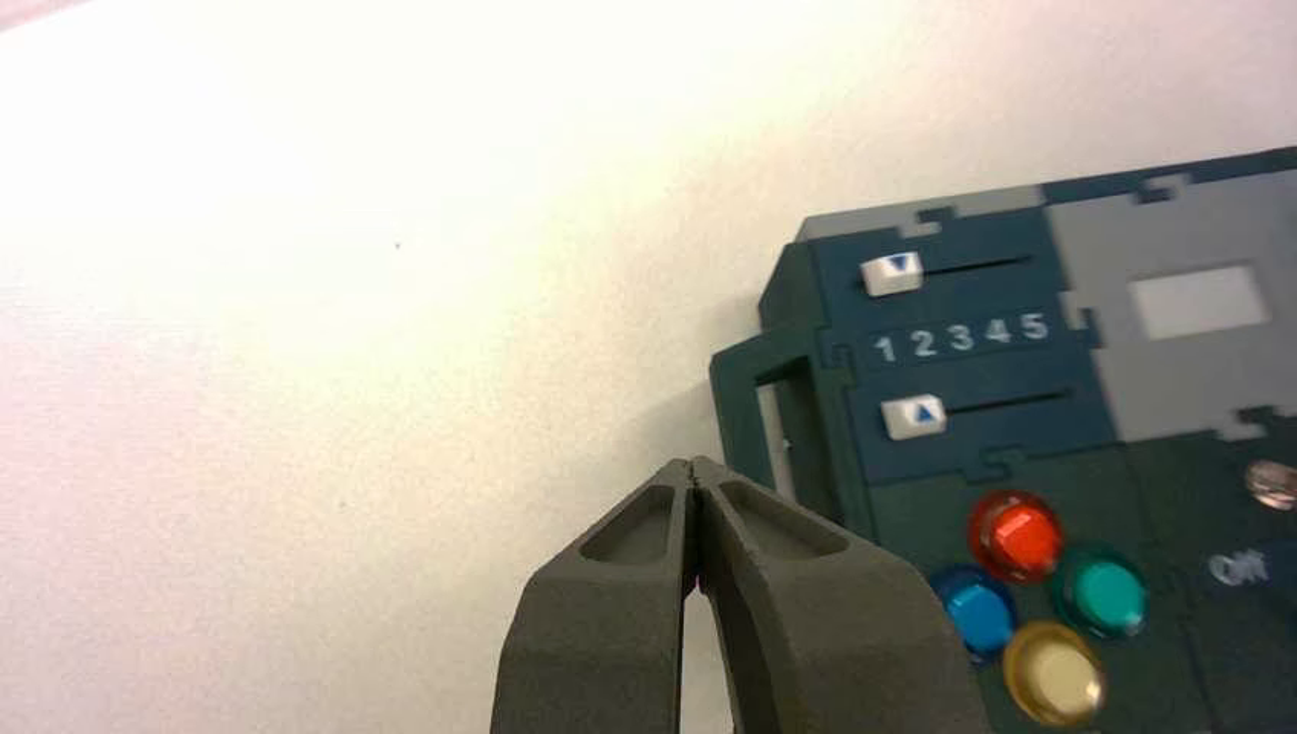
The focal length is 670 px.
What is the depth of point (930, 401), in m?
0.240
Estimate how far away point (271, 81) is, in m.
0.381
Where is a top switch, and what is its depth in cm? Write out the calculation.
Position in the image: (893, 274)
Endpoints: (864, 279), (921, 268)
Apparent size = √((921 − 864)² + (279 − 268)²) = 58 px
Actual size ≈ 2.1 cm
Distance from the camera = focal length × actual size / apparent size = 670 × 2.1 / 58 = 24.3 cm
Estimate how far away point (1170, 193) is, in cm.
27.1
